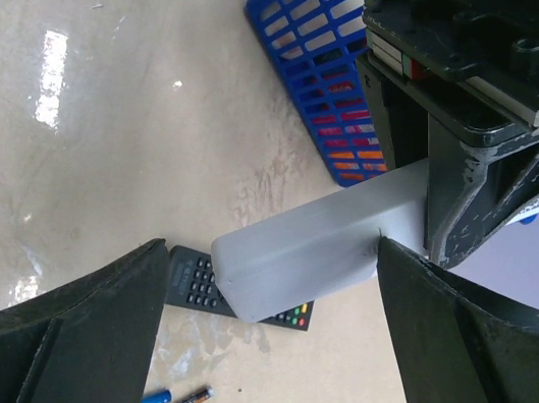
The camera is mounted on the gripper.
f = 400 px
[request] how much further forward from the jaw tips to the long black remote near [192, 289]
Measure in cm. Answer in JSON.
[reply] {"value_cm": 6.8}
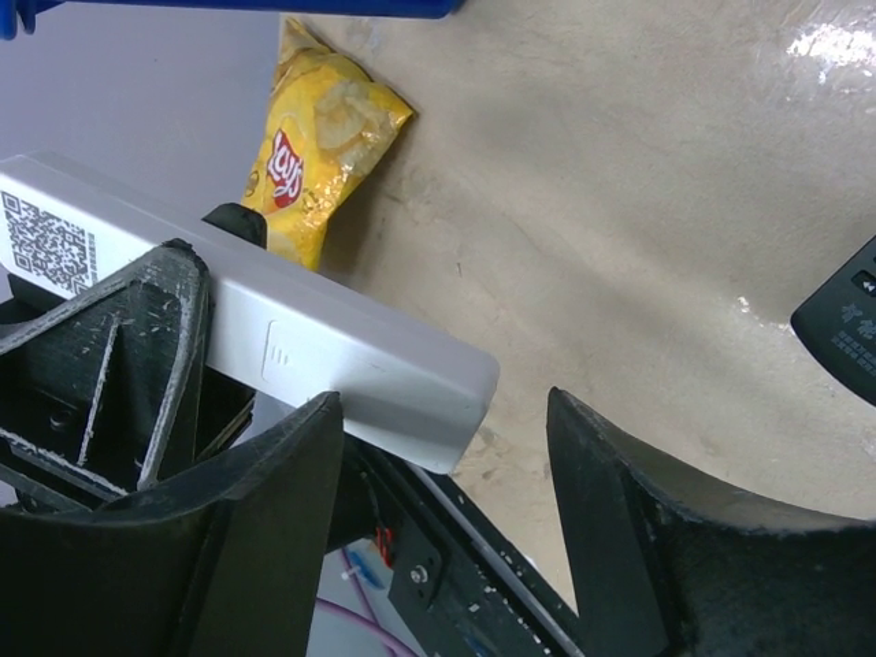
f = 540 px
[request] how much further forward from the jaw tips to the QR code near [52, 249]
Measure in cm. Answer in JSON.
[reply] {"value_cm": 3.0}
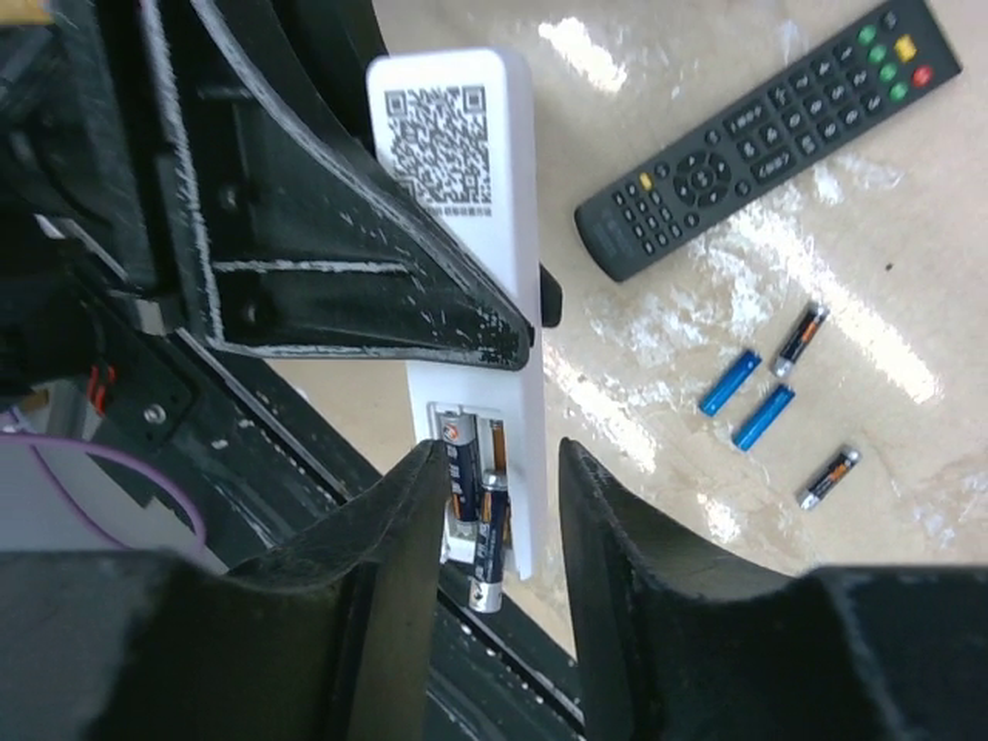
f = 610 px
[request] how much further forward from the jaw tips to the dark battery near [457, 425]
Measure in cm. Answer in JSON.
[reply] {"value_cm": 1.9}
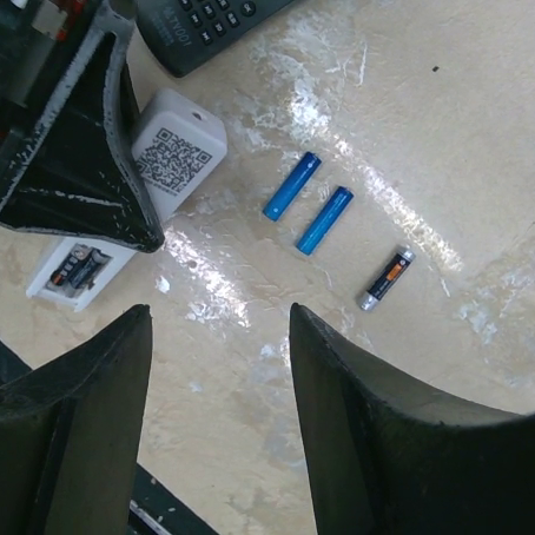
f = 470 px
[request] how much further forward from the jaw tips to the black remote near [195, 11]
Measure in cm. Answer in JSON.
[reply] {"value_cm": 15.9}
